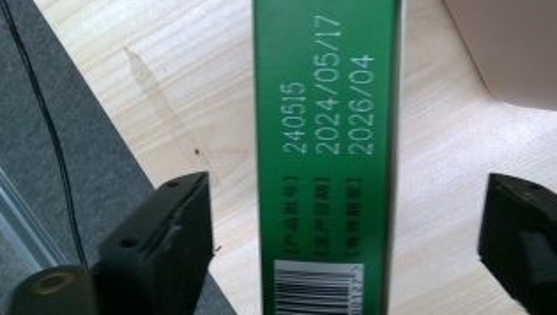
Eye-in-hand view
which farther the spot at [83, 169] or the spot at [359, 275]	The spot at [83, 169]
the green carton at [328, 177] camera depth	3.1 inches
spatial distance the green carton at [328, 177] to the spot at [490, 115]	6.7 inches
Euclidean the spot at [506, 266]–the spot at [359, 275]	1.4 inches
